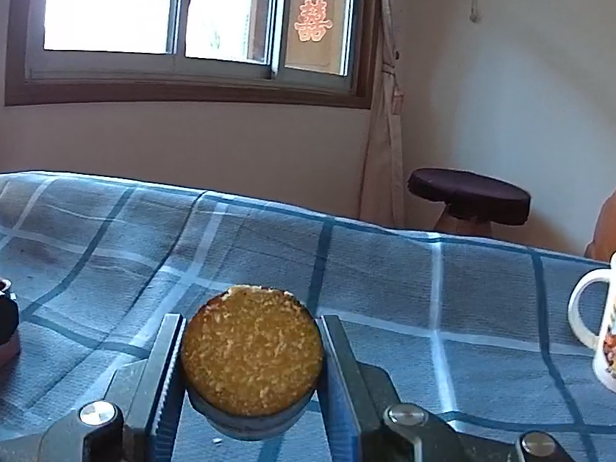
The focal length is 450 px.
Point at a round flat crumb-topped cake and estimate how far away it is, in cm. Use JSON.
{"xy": [251, 351], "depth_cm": 10.0}
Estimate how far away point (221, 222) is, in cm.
42.6
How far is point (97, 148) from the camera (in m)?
1.329
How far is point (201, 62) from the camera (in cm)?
159.6
